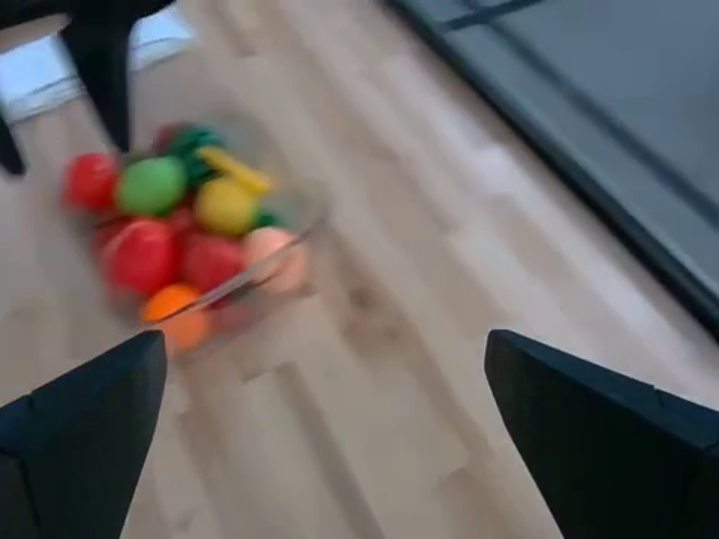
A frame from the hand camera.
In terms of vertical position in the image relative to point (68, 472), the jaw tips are further up.
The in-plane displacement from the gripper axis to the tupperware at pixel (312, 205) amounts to 0.6 cm to the right and 5.4 cm down.
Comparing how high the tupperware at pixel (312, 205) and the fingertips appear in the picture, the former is higher.
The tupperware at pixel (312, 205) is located 37.3 cm from the end effector's fingertips.
